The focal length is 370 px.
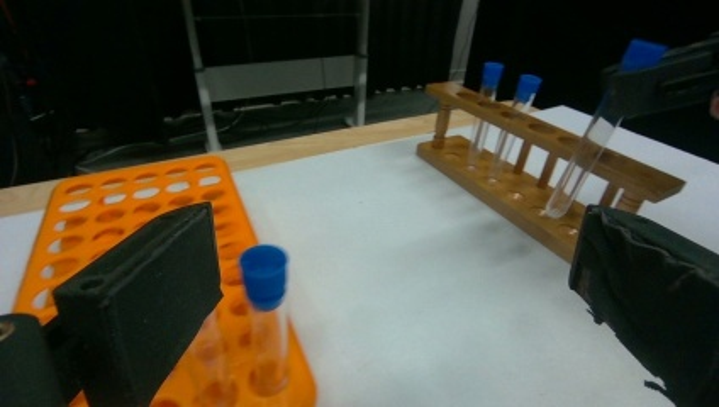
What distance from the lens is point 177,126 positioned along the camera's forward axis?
1.959 m

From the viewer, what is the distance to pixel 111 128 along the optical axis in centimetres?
161.9

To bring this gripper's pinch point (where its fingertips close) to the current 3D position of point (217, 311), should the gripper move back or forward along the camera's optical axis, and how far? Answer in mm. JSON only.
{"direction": "forward", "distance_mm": 76}

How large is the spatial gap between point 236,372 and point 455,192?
0.283 metres

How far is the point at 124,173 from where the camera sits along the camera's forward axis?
0.961 ft

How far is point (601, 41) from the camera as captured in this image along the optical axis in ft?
3.454

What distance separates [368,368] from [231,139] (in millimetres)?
1796

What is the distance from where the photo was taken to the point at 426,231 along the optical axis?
32.8cm

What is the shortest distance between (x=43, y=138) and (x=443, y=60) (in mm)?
2334

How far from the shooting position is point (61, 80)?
1.552m

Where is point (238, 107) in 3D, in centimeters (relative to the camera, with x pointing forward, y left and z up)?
(210.3, 69.3, 55.4)

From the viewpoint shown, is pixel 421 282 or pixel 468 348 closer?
pixel 468 348

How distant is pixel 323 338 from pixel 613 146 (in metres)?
0.477

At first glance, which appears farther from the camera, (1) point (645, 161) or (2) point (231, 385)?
(1) point (645, 161)

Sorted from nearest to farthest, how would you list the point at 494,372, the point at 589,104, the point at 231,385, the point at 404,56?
the point at 231,385 → the point at 494,372 → the point at 589,104 → the point at 404,56

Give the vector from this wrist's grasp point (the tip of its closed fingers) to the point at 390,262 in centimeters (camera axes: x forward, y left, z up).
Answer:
(18.0, -1.5, -3.8)

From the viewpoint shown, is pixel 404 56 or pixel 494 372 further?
pixel 404 56

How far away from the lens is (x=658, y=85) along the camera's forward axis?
0.185m

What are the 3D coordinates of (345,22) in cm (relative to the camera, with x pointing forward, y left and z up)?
(200.5, 7.9, 99.2)

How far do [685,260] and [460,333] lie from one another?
194mm

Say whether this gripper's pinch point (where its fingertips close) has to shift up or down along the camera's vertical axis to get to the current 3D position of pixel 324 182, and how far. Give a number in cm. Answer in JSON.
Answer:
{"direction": "up", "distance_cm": 3.1}

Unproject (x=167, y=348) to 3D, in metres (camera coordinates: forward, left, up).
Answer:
(0.068, 0.036, -0.027)

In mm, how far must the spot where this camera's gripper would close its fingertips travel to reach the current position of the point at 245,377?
102

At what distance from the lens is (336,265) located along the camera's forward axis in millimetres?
288

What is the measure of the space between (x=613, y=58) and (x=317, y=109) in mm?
1544

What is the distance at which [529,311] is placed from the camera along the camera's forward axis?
0.847 ft

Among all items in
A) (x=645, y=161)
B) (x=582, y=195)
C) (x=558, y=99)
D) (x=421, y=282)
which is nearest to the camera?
(x=421, y=282)
